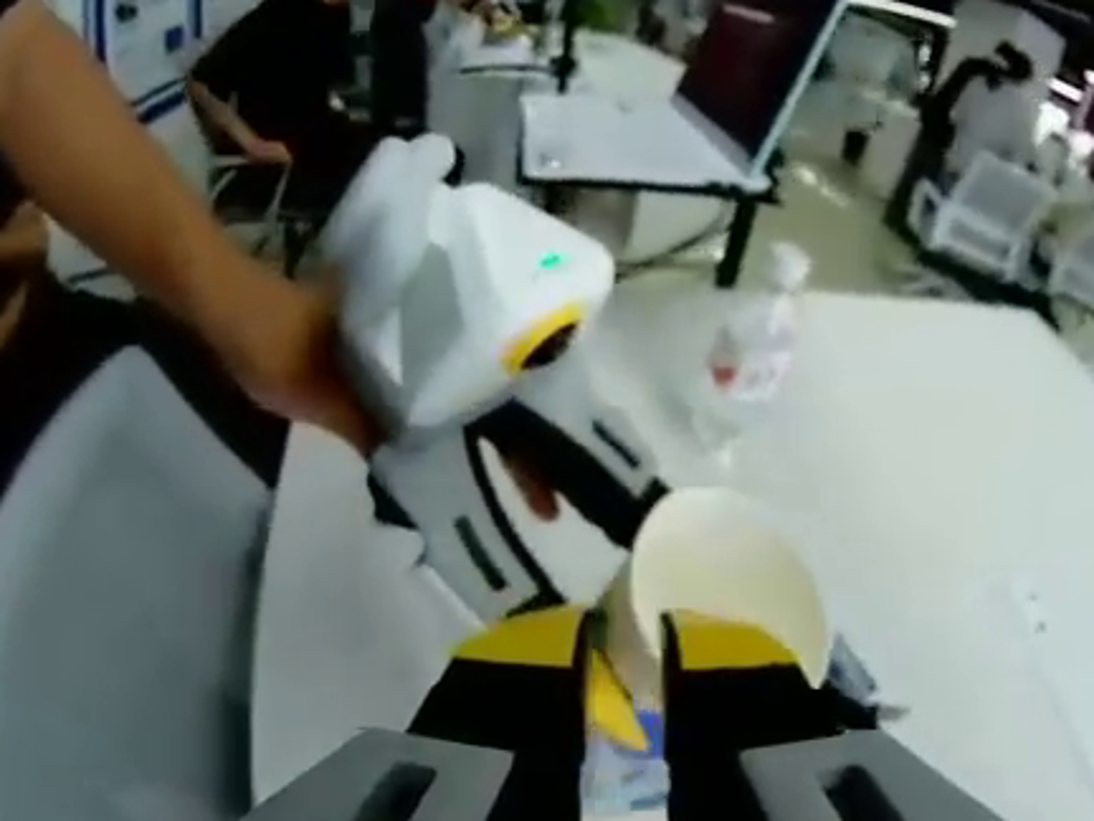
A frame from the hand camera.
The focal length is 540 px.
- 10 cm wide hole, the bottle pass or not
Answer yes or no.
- Yes
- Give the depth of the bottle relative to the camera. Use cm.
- 37.4 cm
